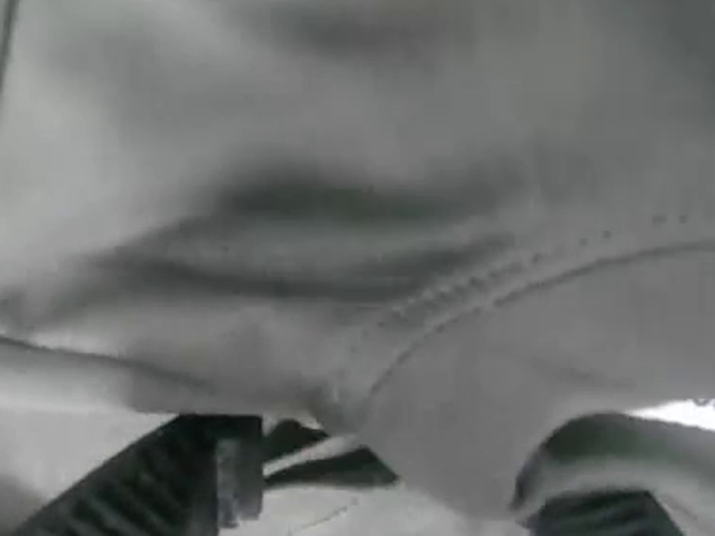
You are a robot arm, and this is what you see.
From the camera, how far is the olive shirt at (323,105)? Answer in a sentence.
The olive shirt at (323,105) lies at roughly 96 millimeters from the camera.

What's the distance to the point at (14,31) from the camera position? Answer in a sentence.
The distance from the camera to the point at (14,31) is 90 millimeters.

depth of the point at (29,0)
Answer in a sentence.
Seen from the camera, the point at (29,0) lies at a depth of 89 millimeters.

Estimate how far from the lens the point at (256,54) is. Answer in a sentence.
Looking through the camera, the point at (256,54) is about 93 millimeters away.

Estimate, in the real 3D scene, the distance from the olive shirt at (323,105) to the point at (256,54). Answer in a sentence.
The point at (256,54) lies at a distance from the olive shirt at (323,105) of about 9 millimeters.

